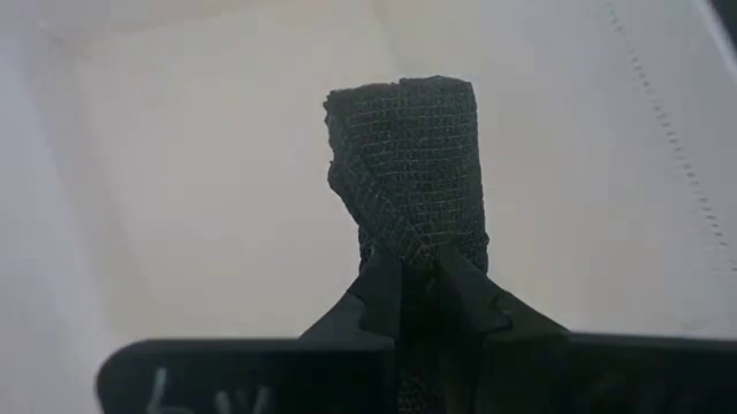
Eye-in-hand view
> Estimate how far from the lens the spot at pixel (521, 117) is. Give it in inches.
13.9 inches
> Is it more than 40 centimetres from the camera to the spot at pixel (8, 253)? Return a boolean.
false
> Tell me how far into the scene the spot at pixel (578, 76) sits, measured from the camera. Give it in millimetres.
372 millimetres
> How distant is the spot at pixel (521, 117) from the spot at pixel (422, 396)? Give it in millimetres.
317 millimetres
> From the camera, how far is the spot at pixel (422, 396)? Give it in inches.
3.8 inches
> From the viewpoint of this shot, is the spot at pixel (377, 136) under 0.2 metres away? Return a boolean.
true
